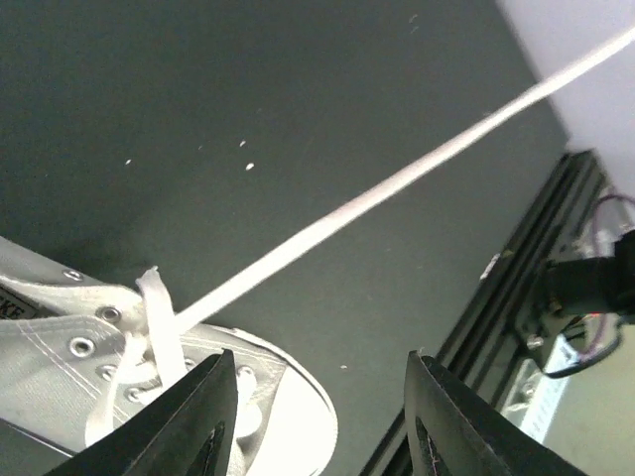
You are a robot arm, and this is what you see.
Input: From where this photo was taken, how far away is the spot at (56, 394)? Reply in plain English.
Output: Roughly 15.1 centimetres from the viewpoint.
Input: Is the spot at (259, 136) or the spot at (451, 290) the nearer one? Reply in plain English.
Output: The spot at (259, 136).
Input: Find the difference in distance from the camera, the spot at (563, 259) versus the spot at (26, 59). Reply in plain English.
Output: Around 28.1 centimetres deeper.
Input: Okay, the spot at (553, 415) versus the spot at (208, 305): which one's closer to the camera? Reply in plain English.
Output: Looks like the spot at (208, 305).
